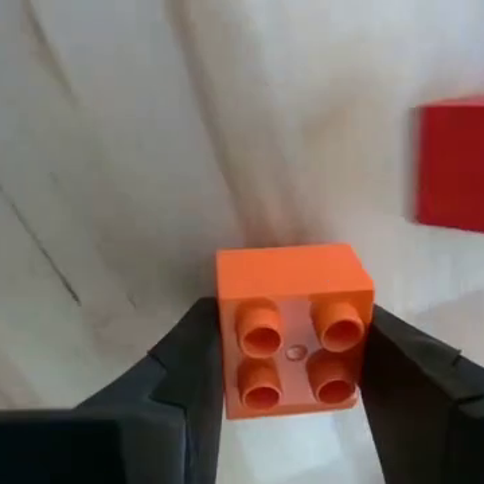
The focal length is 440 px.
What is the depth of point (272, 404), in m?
0.093
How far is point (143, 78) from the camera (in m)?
0.094
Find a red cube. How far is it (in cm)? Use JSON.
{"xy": [481, 160], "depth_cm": 10.6}
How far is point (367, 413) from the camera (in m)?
0.088
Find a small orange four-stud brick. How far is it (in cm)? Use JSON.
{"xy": [292, 343], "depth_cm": 9.1}
